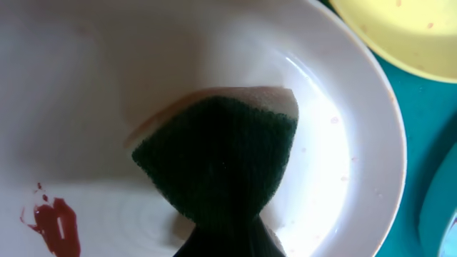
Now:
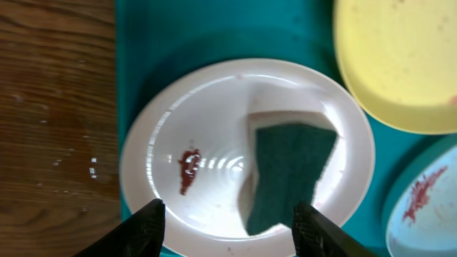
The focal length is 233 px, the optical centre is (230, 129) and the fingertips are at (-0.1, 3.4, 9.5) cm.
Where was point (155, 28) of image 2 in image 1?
out of view
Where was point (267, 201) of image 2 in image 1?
out of view
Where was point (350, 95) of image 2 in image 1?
[344, 23]
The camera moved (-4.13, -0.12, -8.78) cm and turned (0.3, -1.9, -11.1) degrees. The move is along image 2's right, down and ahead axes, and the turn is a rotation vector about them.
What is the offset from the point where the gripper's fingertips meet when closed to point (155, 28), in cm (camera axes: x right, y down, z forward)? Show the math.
Match in image 1: out of view, so can't triangulate
Depth by eye ≈ 14.4 cm
Right of the camera = (x − centre x) × depth ÷ focal length = (155 − 230) × 14.4 ÷ 233 = -4.6 cm
Down from the camera = (y − centre y) × depth ÷ focal length = (28 − 129) × 14.4 ÷ 233 = -6.2 cm
Offset = (right, down, depth) − fingertips = (-4.6, -6.2, 14.4) − (-0.1, 3.4, 9.5) = (-4.5, -9.6, 4.9) cm
Is that point where the fingertips would close? no
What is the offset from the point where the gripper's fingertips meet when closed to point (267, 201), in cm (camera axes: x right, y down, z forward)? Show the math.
Match in image 1: out of view, so can't triangulate
Depth by eye ≈ 16.5 cm
Right of the camera = (x − centre x) × depth ÷ focal length = (267 − 230) × 16.5 ÷ 233 = 2.6 cm
Down from the camera = (y − centre y) × depth ÷ focal length = (201 − 129) × 16.5 ÷ 233 = 5.1 cm
Offset = (right, down, depth) − fingertips = (2.6, 5.1, 16.5) − (-0.1, 3.4, 9.5) = (2.7, 1.7, 7.0) cm
Is that point where the fingertips would close? no
